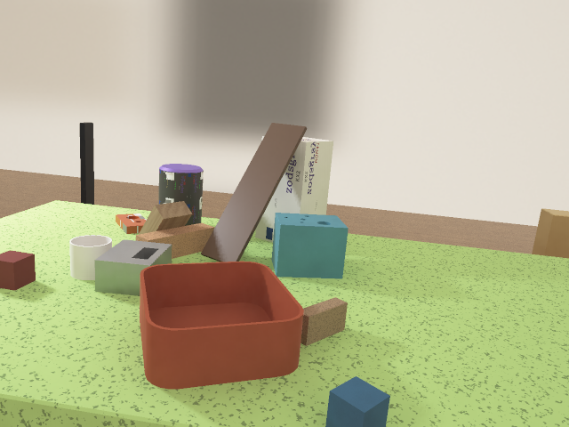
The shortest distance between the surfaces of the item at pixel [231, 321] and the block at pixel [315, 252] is 3.9 inches.
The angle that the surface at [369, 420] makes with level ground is 90 deg.
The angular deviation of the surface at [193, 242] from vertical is 0 deg.
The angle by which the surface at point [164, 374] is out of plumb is 0 deg.
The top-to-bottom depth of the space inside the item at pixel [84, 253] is 1.4 inches.
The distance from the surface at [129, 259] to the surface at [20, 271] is 4.8 inches.
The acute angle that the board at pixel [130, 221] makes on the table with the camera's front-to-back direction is 33 deg.
